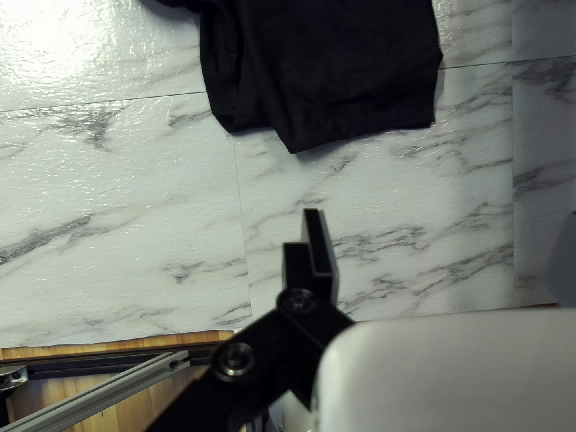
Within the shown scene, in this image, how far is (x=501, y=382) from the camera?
69 mm

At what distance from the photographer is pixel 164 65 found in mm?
444

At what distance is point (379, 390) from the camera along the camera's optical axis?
0.069m

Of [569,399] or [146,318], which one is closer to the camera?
[569,399]

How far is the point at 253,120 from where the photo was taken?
45.1 centimetres

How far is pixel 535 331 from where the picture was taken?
7.8 cm

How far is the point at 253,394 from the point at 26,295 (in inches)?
18.91

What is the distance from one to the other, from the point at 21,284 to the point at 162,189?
20.0 centimetres

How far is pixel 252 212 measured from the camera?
0.474 m

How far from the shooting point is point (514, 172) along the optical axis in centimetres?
48.7

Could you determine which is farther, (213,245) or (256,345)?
(213,245)

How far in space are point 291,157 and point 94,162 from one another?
217 mm

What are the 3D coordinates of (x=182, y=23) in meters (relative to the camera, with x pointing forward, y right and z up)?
(0.439, -0.112, 0.203)

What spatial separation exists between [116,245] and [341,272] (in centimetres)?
26.0

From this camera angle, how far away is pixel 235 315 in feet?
1.609

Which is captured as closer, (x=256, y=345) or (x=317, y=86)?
(x=256, y=345)

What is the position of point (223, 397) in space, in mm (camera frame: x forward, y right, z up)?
(90, -14, -39)

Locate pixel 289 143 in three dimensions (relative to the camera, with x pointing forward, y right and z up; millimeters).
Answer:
(448, 1, 77)

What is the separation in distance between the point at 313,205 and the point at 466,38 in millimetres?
239

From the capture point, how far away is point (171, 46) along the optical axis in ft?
1.449

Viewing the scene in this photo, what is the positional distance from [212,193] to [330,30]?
215 mm

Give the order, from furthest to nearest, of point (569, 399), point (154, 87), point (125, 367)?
point (125, 367) > point (154, 87) > point (569, 399)

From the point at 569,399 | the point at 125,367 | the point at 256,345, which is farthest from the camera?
the point at 125,367
